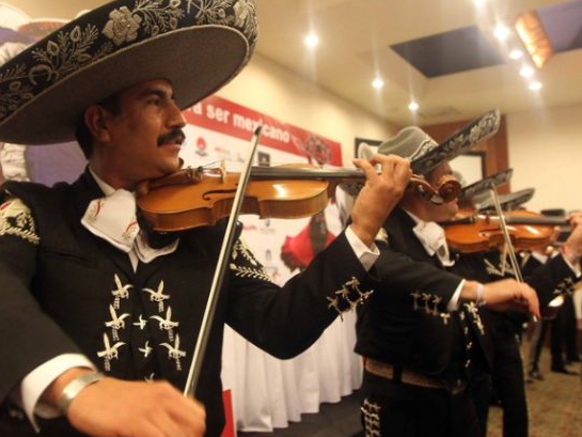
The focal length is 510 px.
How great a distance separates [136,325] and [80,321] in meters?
0.11

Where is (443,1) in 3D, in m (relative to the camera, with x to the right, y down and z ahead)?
(1.18, -1.68, 4.00)

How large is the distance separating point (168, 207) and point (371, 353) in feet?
3.74

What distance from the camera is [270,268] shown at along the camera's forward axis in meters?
3.86

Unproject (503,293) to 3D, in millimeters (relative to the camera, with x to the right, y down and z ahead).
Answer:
(726, 255, 1764)

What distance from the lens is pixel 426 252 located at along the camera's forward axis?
2.09 meters

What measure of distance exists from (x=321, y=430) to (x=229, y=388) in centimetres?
79

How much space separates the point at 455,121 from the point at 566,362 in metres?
3.66

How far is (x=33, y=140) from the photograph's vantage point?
4.45 ft

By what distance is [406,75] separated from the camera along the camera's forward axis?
6050 mm

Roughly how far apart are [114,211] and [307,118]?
14.1 ft

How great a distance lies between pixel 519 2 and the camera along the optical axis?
4.10 metres

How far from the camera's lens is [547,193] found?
7.84 m

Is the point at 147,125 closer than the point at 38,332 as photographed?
No

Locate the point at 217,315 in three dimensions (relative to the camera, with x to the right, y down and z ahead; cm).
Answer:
(-17, 22, 116)

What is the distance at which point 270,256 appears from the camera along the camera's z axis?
386cm

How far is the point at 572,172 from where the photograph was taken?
7688mm

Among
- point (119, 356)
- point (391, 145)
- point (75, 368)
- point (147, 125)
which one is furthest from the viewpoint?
point (391, 145)

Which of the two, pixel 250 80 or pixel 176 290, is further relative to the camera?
pixel 250 80

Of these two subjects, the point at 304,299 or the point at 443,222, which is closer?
the point at 304,299

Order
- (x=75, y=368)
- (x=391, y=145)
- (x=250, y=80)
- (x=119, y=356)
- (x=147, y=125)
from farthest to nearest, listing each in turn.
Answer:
1. (x=250, y=80)
2. (x=391, y=145)
3. (x=147, y=125)
4. (x=119, y=356)
5. (x=75, y=368)

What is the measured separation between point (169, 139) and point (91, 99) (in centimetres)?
21

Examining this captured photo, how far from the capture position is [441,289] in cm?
179
